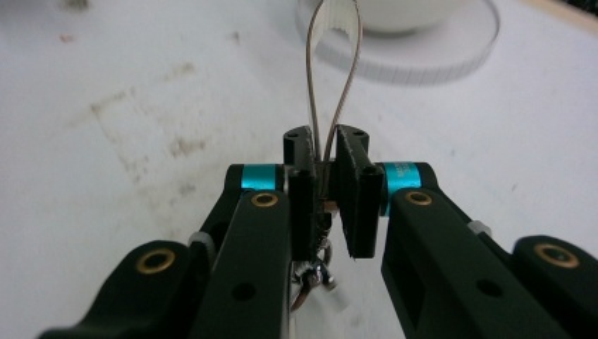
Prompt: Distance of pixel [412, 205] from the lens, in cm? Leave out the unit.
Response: 7.3

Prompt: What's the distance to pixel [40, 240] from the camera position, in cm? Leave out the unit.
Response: 15.1

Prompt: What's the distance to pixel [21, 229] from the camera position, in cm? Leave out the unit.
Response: 15.4

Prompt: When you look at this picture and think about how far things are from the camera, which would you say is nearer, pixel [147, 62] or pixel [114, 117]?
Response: pixel [114, 117]

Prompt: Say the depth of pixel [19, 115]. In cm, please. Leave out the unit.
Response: 19.9

